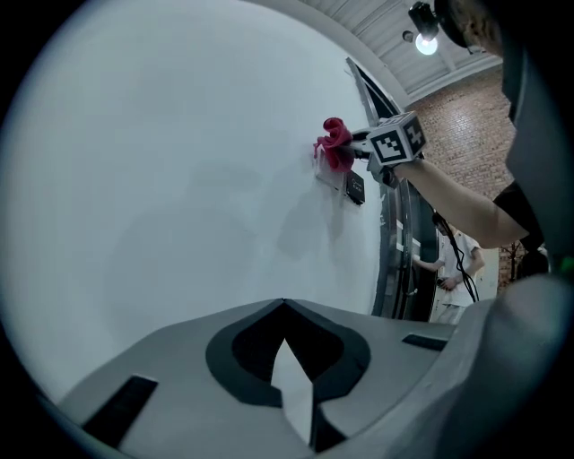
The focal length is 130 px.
Prompt: Distance of the wall switch at (326, 176) relative to the surface at (200, 233) (cm)?
Response: ~28.7cm

Prompt: Distance of the surface at (169, 226) relative to the surface at (326, 163) (cm)?
Response: ~34.5cm

Prompt: Distance of the surface at (244, 111) relative to the surface at (282, 229) (cm)?
Response: ~26.6cm

